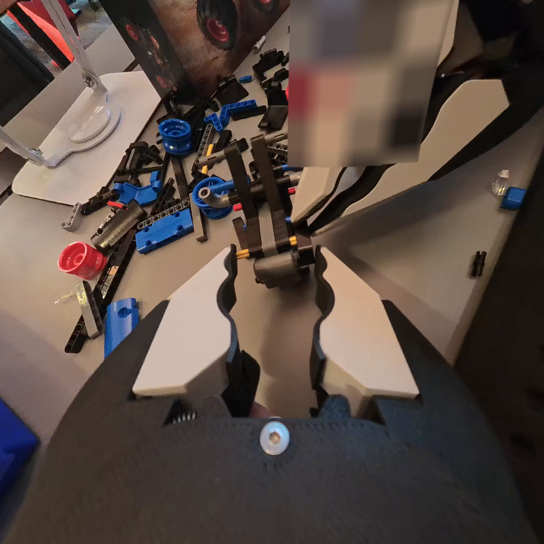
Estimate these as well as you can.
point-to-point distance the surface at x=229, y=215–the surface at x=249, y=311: 9 cm
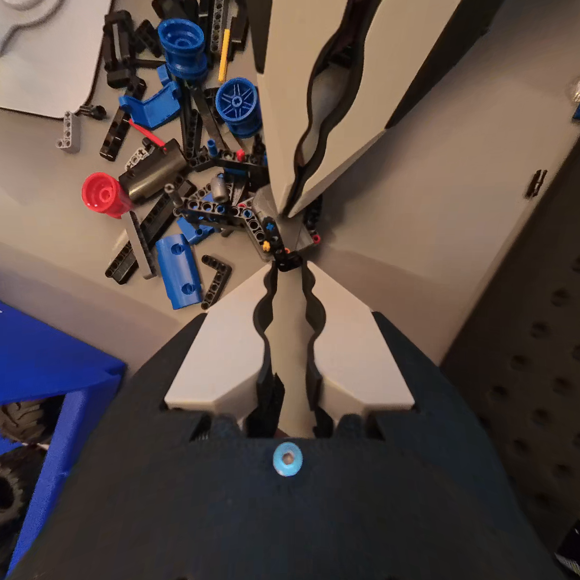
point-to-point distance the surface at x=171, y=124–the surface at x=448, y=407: 26 cm
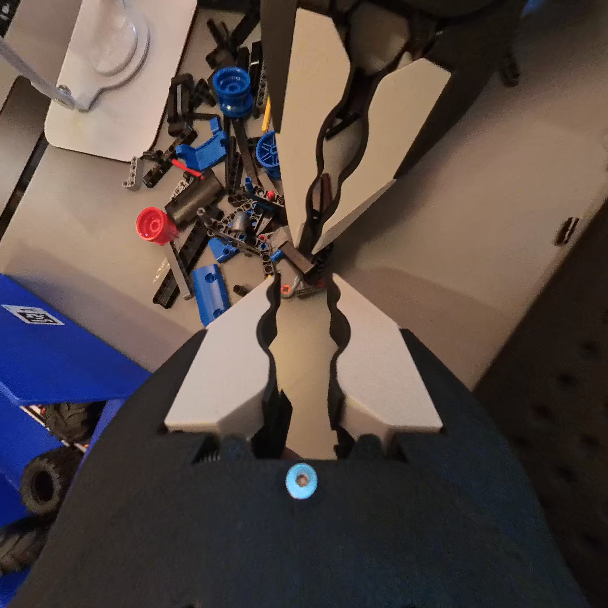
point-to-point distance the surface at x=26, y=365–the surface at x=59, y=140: 28 cm
